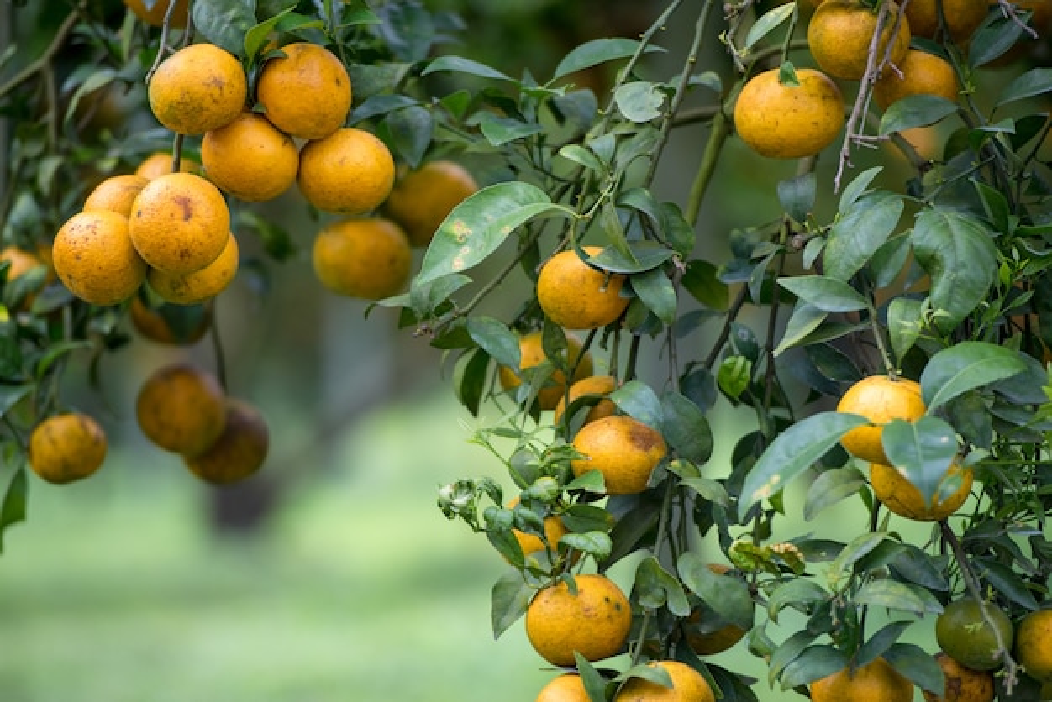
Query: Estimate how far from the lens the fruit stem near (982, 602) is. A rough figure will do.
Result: 105 centimeters.
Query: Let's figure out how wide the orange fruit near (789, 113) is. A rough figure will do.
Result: 6 centimeters.
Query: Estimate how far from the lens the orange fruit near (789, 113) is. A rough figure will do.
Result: 115 centimeters.
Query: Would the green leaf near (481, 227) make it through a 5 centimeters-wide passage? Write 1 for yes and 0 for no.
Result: 1
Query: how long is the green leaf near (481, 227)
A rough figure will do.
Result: 9 centimeters.
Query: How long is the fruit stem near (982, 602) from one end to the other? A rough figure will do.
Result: 10 centimeters.
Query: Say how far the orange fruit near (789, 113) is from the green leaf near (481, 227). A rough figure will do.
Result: 20 centimeters.
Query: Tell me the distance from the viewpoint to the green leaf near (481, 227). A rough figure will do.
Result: 110 centimeters.
